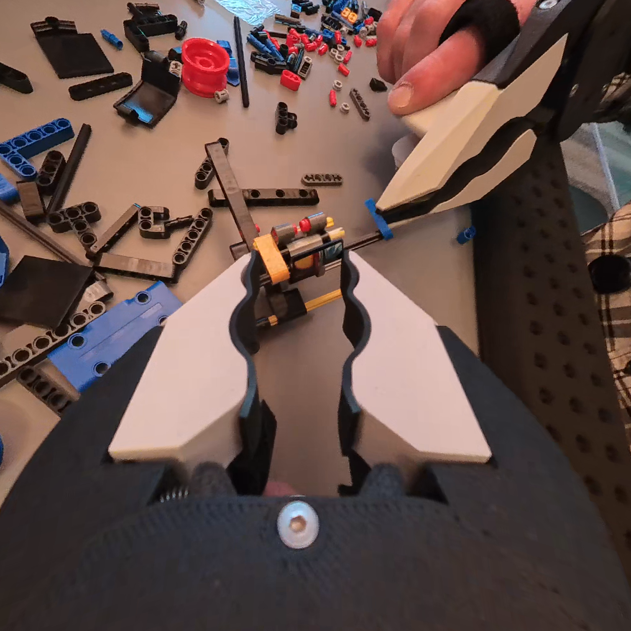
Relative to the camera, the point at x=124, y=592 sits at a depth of 4.5 cm.
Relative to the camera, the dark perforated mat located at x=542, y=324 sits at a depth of 23.1 cm.
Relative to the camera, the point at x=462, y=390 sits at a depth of 7.7 cm.
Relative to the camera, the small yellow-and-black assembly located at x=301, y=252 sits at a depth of 14.3 cm.
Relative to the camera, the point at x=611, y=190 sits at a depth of 204.7 cm.
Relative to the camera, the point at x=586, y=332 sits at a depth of 24.3 cm.
